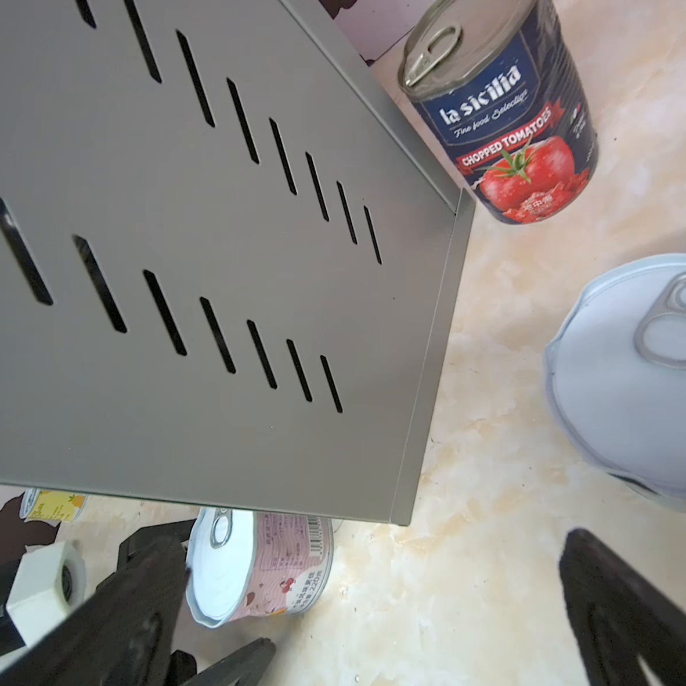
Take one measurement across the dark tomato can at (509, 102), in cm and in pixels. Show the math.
Actual span ~ 7.7 cm
Opposite edges: (432, 130), (578, 78)
Apparent span = sqrt((578 - 432)**2 + (130 - 78)**2) = 155 px
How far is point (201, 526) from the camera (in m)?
0.260
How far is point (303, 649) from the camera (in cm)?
24.7
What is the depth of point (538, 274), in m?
0.232
